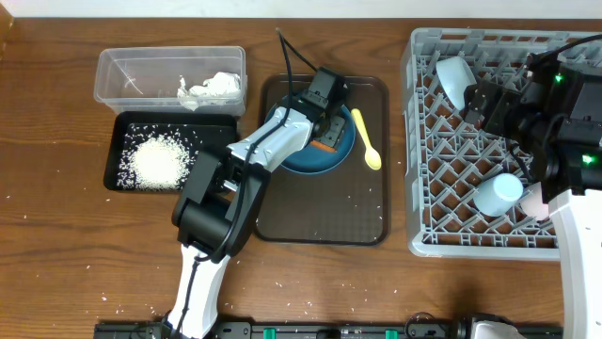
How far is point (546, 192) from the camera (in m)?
0.495
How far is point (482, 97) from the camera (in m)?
0.623
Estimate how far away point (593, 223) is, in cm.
43.8
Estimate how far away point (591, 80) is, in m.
0.475
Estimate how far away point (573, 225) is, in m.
0.449
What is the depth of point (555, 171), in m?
0.477
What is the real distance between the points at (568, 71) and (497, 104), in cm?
11.6
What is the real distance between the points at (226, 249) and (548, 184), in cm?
38.7
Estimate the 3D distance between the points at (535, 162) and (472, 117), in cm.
15.6
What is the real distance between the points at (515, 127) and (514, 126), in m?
0.005
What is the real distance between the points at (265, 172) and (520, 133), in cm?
35.1
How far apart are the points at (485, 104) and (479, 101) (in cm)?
1.3
